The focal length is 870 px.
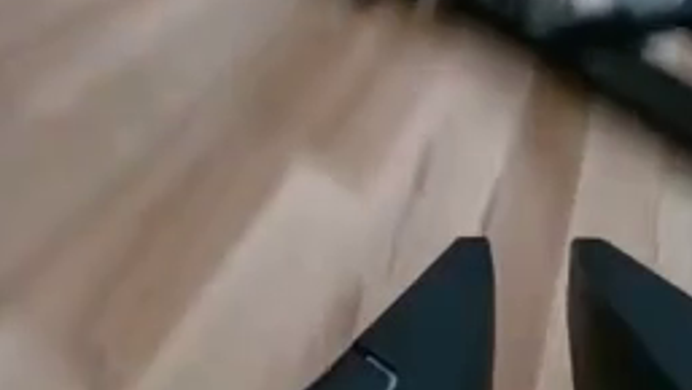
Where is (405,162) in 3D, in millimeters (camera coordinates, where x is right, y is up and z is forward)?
(30, 16, 430)

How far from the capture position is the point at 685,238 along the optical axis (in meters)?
0.480

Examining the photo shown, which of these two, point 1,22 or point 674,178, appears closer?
point 1,22

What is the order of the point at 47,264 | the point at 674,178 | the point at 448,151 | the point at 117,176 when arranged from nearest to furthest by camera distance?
the point at 47,264 → the point at 117,176 → the point at 448,151 → the point at 674,178

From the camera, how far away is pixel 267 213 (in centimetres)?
36.8

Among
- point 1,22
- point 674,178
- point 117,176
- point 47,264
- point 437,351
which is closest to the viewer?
point 437,351

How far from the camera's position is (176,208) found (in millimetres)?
352

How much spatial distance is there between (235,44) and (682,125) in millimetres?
299

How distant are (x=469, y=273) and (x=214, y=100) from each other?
32.5cm

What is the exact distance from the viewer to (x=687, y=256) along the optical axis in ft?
1.536

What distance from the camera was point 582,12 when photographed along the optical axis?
1.844 ft

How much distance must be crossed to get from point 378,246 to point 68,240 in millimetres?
125

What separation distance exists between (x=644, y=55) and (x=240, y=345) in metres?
0.401

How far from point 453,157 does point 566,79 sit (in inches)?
6.07

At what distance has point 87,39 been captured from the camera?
40.1 cm

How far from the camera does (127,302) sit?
31.4 centimetres

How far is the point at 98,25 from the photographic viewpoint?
41.1 centimetres

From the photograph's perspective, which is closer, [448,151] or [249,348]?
[249,348]

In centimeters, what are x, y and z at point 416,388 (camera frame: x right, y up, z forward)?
(0.6, -1.5, 6.8)

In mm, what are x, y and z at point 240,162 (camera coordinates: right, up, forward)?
(-43, 14, 384)

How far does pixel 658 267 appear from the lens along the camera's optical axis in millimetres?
451

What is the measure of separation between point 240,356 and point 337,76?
0.615 ft

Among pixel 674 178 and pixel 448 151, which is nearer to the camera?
pixel 448 151
